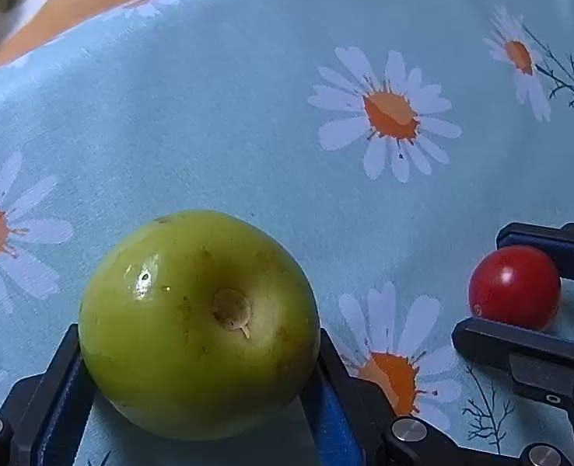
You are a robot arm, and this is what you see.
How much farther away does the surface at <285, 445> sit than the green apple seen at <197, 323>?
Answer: approx. 1.6in
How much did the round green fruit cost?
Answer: Can't tell from the photo.
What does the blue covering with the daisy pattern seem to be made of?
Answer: Fabric, or something cloth-like.
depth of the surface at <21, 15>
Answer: approx. 14.1in
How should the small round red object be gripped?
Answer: Gently, to avoid squashing it.
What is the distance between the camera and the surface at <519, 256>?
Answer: approx. 5.5in
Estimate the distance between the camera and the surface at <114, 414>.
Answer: approx. 4.6in
